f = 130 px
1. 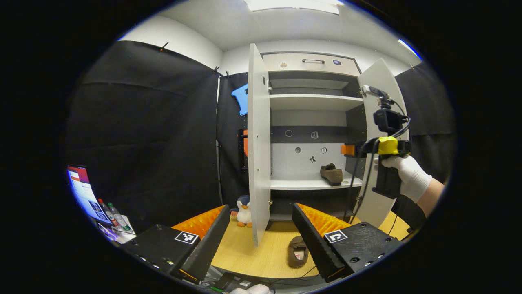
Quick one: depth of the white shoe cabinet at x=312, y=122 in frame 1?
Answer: ~75.7 cm
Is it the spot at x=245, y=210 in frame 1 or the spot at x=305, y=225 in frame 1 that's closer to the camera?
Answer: The spot at x=305, y=225 in frame 1
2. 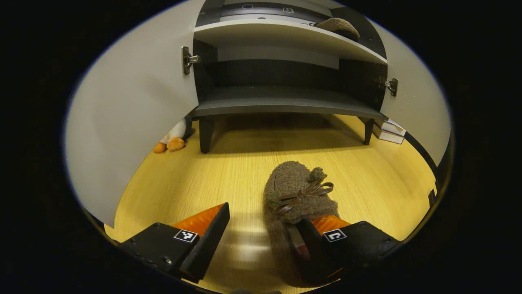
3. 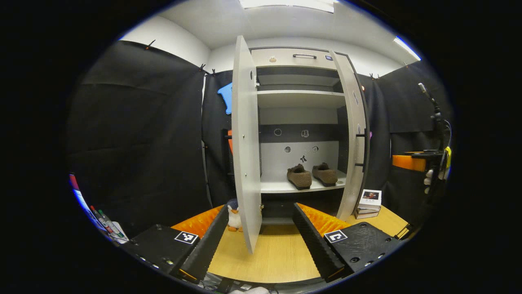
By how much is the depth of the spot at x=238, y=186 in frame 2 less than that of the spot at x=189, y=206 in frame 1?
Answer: 59.7 cm
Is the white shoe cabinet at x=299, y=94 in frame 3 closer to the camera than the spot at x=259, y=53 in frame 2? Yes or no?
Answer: No
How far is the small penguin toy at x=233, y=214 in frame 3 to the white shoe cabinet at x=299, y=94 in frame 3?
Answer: ~72.9 cm
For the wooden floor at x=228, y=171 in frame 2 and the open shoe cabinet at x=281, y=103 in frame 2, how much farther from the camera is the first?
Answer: ~3.0 cm
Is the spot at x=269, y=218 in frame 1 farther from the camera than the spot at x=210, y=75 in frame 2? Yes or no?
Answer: Yes
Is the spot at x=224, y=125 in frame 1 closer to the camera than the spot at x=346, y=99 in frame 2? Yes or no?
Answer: No
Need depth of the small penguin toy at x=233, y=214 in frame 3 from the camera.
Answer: ~59.7 cm
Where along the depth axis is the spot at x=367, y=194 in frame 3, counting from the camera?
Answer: ~61.6 cm
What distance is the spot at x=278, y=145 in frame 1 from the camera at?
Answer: ~80.8 cm
